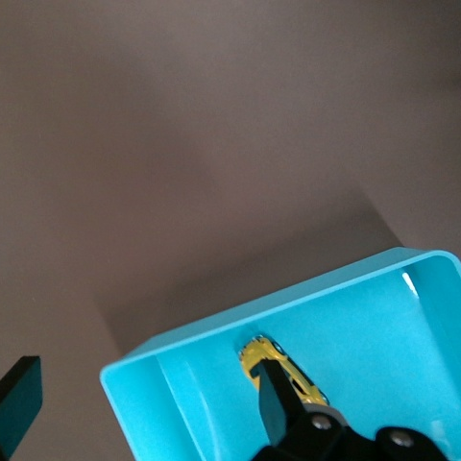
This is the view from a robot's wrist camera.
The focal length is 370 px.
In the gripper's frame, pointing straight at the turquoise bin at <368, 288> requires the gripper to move down.
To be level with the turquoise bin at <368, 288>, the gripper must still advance 20.6 cm.
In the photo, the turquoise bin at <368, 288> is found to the right of the gripper.
